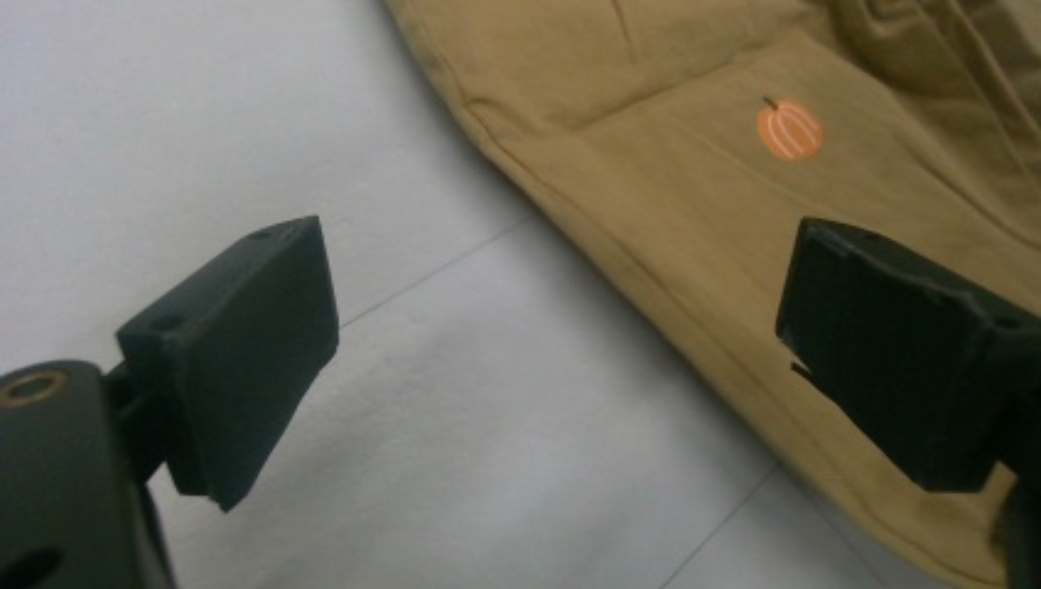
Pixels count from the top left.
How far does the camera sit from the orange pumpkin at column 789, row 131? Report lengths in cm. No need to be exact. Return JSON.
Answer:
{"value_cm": 18}
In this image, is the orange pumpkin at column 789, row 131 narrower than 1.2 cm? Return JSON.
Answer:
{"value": false}
